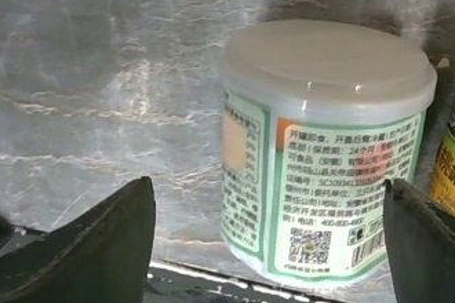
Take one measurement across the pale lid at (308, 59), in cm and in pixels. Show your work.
Actual size ~ 6.4 cm
Opposite edges: (227, 49), (436, 75)
Size in pixels = sqrt((436 - 227)**2 + (75 - 49)**2) = 211 px
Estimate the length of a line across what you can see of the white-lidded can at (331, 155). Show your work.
Actual size ~ 6.1 cm
Opposite edges: (223, 146), (415, 162)
Size in pixels = sqrt((415 - 223)**2 + (162 - 146)**2) = 193 px
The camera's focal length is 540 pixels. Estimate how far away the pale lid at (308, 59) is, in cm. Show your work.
Distance from the camera = focal length * actual size / size in pixels = 540 * 6.4 / 211 = 16.4 cm
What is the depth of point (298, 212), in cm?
16.0
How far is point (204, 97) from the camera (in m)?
0.217
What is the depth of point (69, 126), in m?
0.227
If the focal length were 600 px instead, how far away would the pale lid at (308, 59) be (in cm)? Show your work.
Distance from the camera = focal length * actual size / size in pixels = 600 * 6.4 / 211 = 18.2 cm
